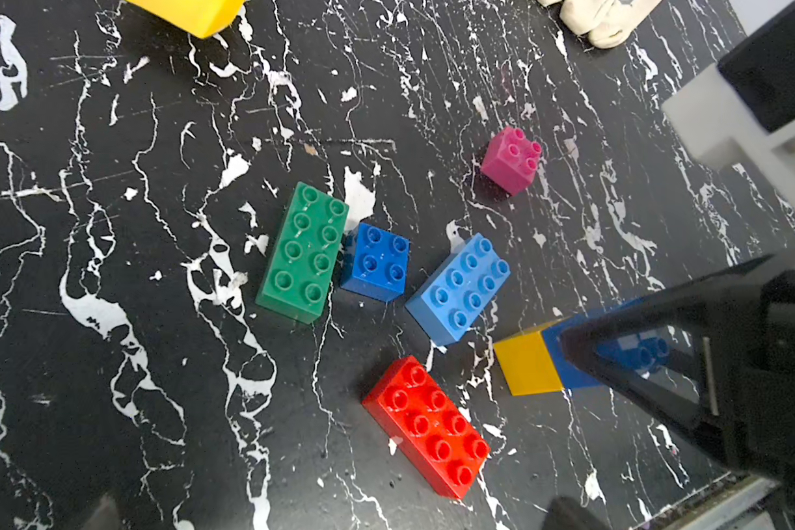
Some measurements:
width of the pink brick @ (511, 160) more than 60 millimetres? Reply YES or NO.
NO
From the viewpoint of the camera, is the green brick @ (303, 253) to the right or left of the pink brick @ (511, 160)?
left
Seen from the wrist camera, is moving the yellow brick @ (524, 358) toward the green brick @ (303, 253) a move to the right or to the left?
left
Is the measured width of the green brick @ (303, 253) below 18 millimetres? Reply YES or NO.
NO
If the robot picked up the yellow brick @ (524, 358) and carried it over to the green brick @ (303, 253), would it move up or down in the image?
up
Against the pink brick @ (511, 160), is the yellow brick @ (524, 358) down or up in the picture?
down
